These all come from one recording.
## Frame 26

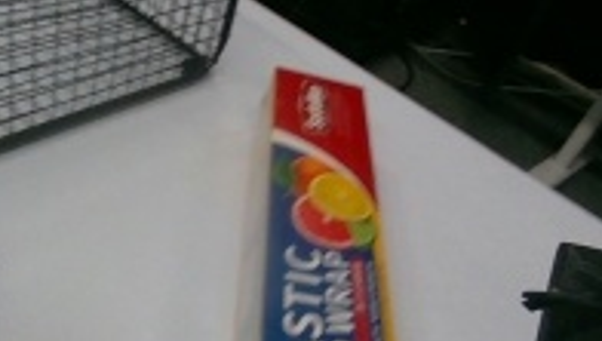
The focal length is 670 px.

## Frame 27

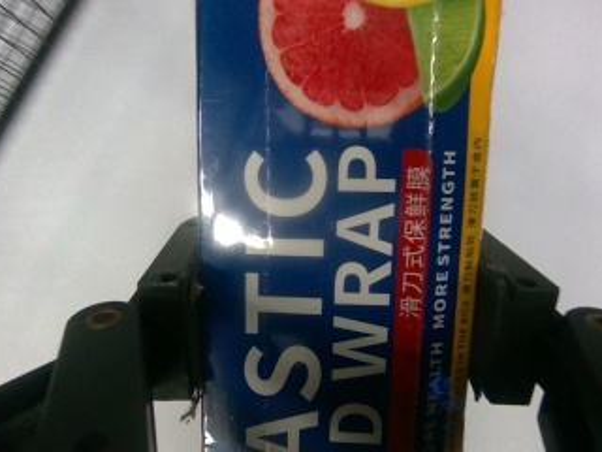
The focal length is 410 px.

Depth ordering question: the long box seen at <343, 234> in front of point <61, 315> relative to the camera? yes
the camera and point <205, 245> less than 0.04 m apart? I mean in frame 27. no
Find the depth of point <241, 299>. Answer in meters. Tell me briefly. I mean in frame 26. Around 0.306 m.
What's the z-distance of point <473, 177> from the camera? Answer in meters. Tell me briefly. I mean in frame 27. The camera is 0.063 m from point <473, 177>.
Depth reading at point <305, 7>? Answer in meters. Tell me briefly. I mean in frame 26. The camera is 1.757 m from point <305, 7>.
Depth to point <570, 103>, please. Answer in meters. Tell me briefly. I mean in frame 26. I'd say 2.022 m.
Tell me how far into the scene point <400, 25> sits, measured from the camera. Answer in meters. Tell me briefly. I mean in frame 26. It's about 1.954 m away.
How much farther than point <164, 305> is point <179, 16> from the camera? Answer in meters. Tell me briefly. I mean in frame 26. 0.201 m farther.
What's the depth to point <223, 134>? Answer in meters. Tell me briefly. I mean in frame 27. I'd say 0.060 m.
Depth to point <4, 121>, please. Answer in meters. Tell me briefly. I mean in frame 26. 0.354 m or so.
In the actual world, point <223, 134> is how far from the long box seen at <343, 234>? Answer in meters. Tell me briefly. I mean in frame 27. Around 0.023 m, point to point.
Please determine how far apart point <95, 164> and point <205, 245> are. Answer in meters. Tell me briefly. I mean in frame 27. Roughly 0.214 m in a straight line.
